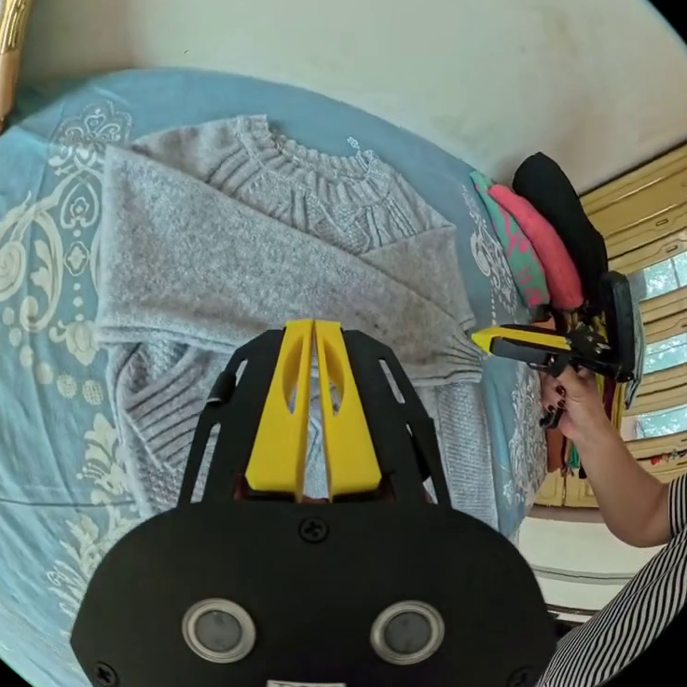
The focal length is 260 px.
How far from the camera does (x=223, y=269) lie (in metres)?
0.254

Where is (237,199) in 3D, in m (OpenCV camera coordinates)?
(-0.131, -0.183, 0.280)

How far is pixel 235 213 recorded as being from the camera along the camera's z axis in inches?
10.67

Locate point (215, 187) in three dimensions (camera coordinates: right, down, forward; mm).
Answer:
(-155, -194, 263)

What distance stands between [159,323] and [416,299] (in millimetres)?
355

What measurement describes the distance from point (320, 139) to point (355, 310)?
0.345 meters

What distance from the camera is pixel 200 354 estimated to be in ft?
0.763

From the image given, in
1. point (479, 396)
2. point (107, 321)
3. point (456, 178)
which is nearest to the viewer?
point (107, 321)

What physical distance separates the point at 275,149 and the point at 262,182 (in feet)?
0.271

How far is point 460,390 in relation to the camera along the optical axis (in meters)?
0.466

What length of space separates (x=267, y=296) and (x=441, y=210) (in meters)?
0.533

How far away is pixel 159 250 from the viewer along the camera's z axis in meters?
0.216

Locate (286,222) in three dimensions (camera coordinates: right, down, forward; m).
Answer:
(-0.072, -0.160, 0.315)

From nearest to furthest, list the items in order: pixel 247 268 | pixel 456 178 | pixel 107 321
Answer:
pixel 107 321, pixel 247 268, pixel 456 178

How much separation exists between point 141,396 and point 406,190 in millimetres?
571

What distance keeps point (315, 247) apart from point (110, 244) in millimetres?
242

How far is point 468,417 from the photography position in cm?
46.9

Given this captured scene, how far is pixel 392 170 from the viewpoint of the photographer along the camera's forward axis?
464 mm

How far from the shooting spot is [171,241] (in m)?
0.224

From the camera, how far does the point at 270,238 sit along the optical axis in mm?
291

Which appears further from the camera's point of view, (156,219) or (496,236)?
(496,236)

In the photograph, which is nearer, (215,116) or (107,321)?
(107,321)
